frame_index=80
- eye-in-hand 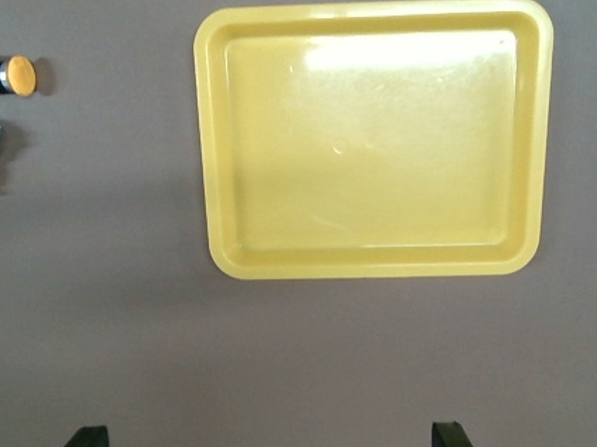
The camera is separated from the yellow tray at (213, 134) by 0.542 meters.
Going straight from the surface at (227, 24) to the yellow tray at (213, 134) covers 0.104 meters.
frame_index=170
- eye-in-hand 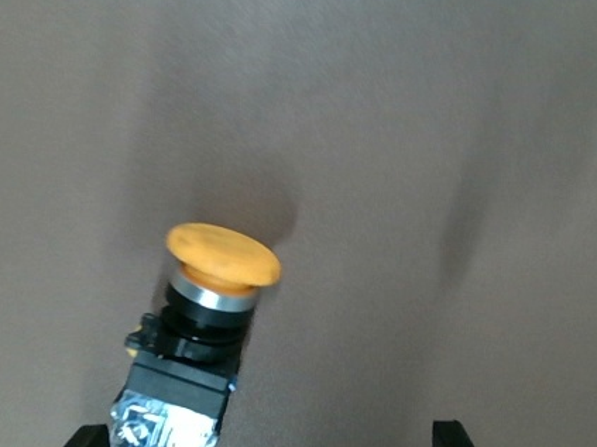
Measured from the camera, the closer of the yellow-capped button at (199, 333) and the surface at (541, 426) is the yellow-capped button at (199, 333).
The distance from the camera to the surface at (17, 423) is 0.211 meters.
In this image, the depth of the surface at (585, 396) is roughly 0.208 meters.
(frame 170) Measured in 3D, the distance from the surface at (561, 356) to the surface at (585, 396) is 0.020 meters.
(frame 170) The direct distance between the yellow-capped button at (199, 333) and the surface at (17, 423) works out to 0.097 meters.
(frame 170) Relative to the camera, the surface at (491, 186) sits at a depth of 0.194 meters.
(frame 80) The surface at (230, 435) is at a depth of 0.636 meters.
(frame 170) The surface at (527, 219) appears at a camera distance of 0.196 meters.
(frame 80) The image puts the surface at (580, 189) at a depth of 0.549 meters.
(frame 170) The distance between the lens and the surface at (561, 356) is 0.205 meters.
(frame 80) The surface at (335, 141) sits 0.556 meters from the camera.
